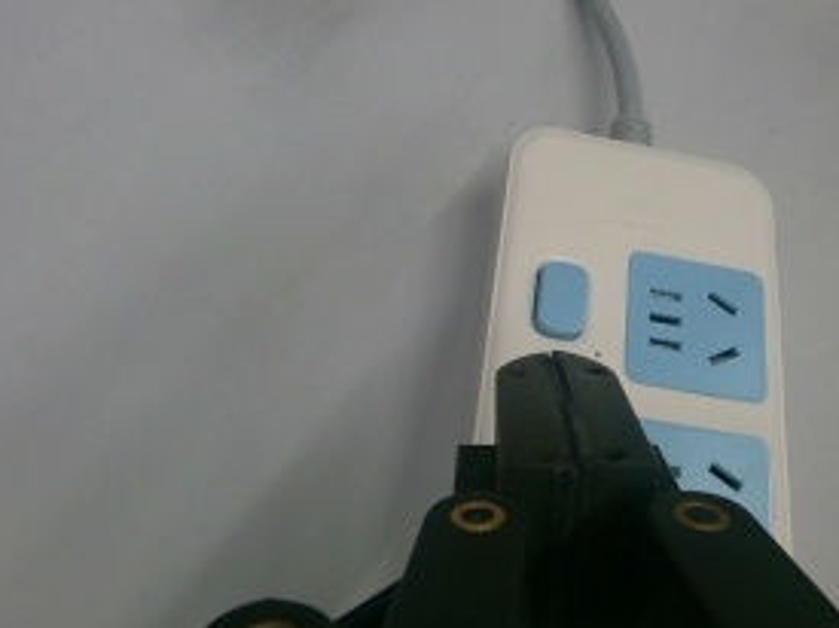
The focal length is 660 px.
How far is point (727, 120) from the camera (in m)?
0.217
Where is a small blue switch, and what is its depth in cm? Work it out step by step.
Location: (562, 278)
Opposite edges: (535, 301), (587, 301)
Span in the image = 587 - 535 = 52 px
Real span ≈ 1.2 cm
Depth = focal length · real span / span in the image = 660 · 1.2 / 52 = 15.2 cm
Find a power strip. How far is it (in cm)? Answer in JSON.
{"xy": [633, 278], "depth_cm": 15.5}
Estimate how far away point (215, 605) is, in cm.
14.3
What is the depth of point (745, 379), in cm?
15.0
